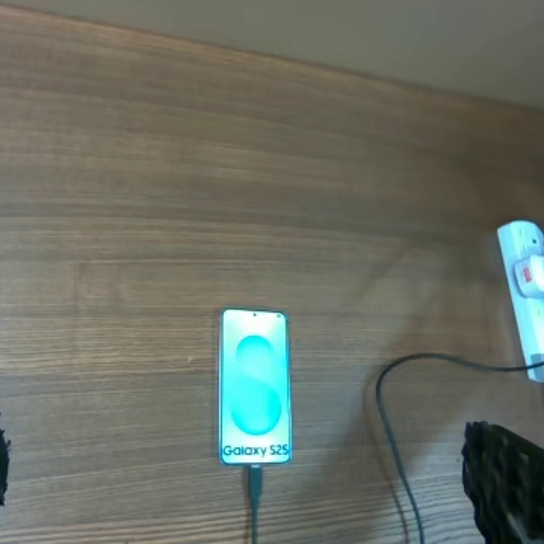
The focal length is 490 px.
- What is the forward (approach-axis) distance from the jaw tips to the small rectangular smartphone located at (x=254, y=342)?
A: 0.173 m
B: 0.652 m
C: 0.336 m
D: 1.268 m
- C: 0.336 m
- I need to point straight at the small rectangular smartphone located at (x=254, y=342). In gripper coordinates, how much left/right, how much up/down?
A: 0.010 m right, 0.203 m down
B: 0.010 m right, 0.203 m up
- A: 0.010 m right, 0.203 m down
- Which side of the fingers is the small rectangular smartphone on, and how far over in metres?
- 0.010 m right
